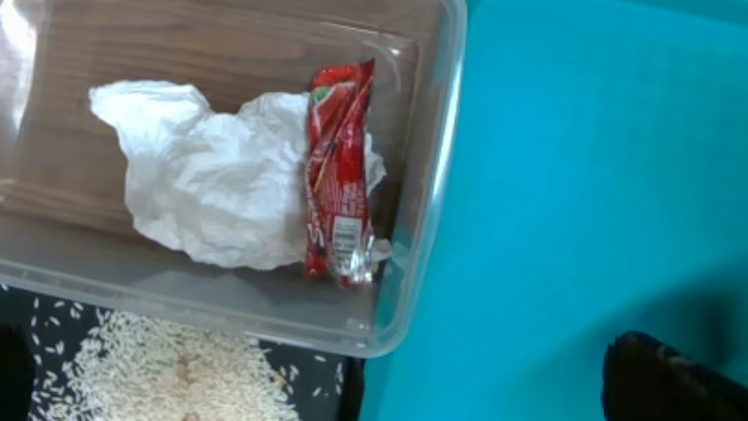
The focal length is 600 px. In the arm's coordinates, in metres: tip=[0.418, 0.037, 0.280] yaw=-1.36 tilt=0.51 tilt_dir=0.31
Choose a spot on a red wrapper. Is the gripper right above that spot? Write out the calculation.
Red wrapper: at (342, 85)
Going straight down, the gripper lands at: (342, 222)
Gap right in the image ≈ 0.000 m
Gap up in the image ≈ 0.080 m
Image right, in the arm's axes = (cos(yaw), sin(yaw)) = (cos(-1.36), sin(-1.36)) = (0.209, -0.978)
Image up, in the arm's axes = (-sin(yaw), cos(yaw)) = (0.978, 0.209)
Move = gap right · image right + gap up · image up = 0.000 · (0.209, -0.978) + 0.080 · (0.978, 0.209) = (0.078, 0.017) m
Target = tip + move = (0.418, 0.037) + (0.078, 0.017) = (0.496, 0.054) m
Length of the move = √(0.078² + 0.017²) = 0.080 m
Lined up (within 0.02 m)? 0.080 ≥ 0.02, so no
